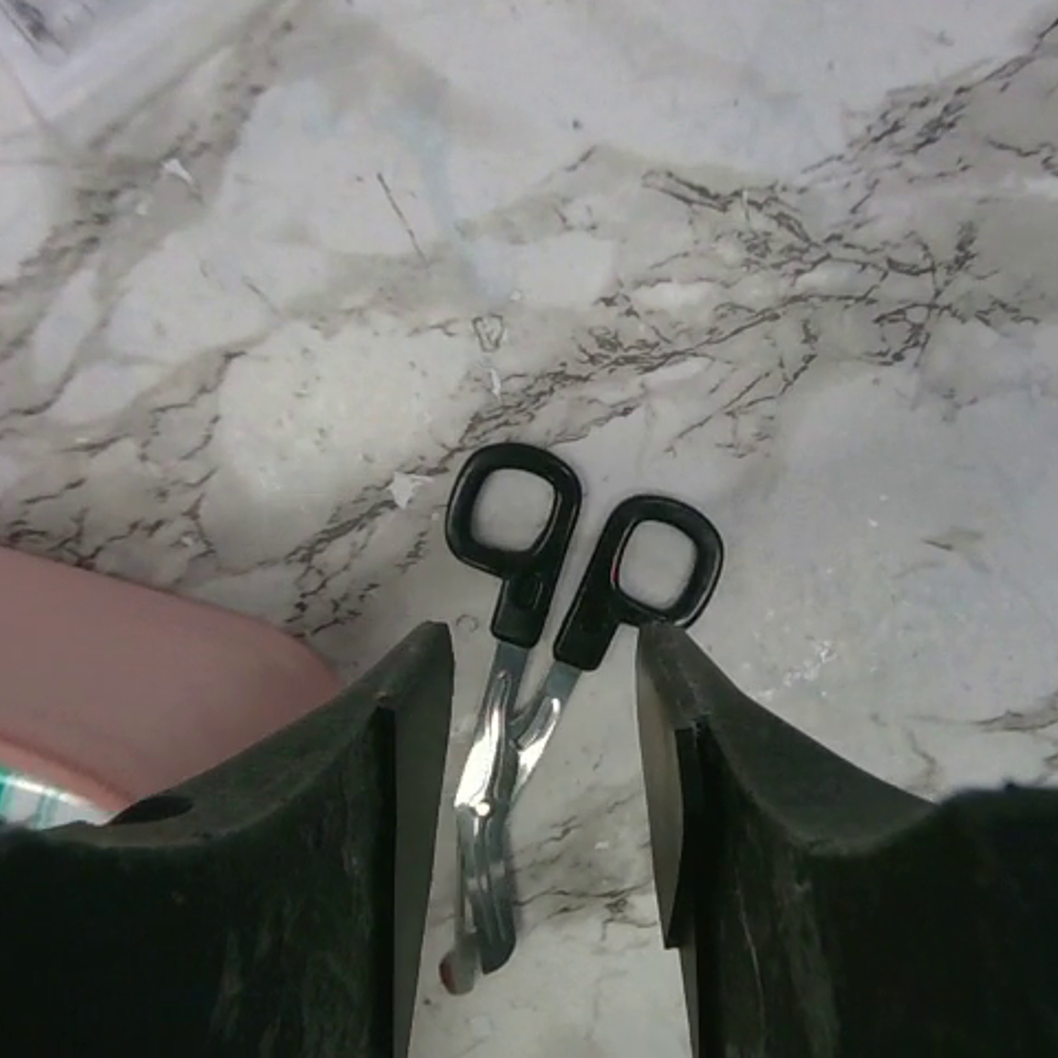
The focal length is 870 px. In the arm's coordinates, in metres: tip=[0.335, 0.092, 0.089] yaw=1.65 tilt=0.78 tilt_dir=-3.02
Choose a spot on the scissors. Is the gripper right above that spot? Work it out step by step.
Scissors: pixel (508, 739)
Where the gripper would land: (563, 580)
Gap right in the image ≈ -0.014 m
Gap up in the image ≈ -0.041 m
Image right, in the arm's axes = (cos(yaw), sin(yaw)) = (cos(1.65), sin(1.65)) = (-0.079, 0.997)
Image up, in the arm's axes = (-sin(yaw), cos(yaw)) = (-0.997, -0.079)
Move = gap right × image right + gap up × image up = -0.014 × (-0.079, 0.997) + (-0.041) × (-0.997, -0.079) = (0.042, -0.011) m
Target = tip + move = (0.335, 0.092) + (0.042, -0.011) = (0.377, 0.081) m
Distance to move = √(0.042² + (-0.011)²) = 0.043 m
Lined up (within 0.02 m)? 0.043 ≥ 0.02, so no
